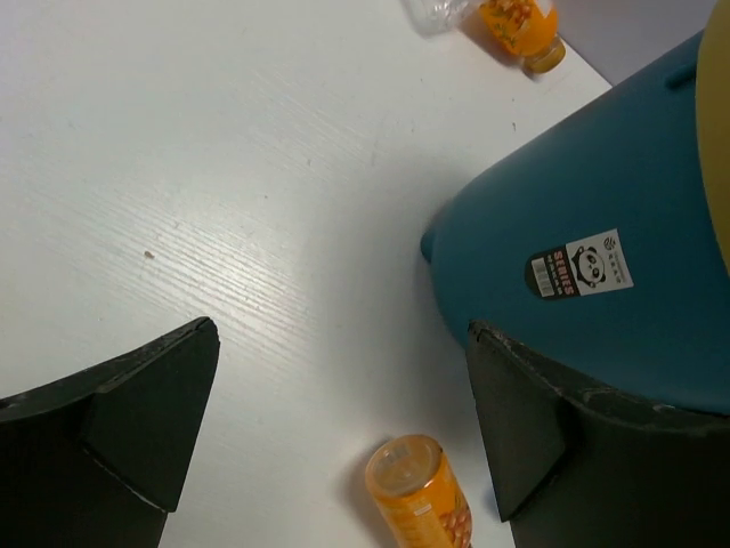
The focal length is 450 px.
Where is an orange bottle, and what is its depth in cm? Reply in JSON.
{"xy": [421, 494], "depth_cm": 30.8}
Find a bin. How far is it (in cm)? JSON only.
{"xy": [593, 194], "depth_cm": 23.2}
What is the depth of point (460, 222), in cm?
35.5
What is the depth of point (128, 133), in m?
0.33
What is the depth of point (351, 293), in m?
0.39
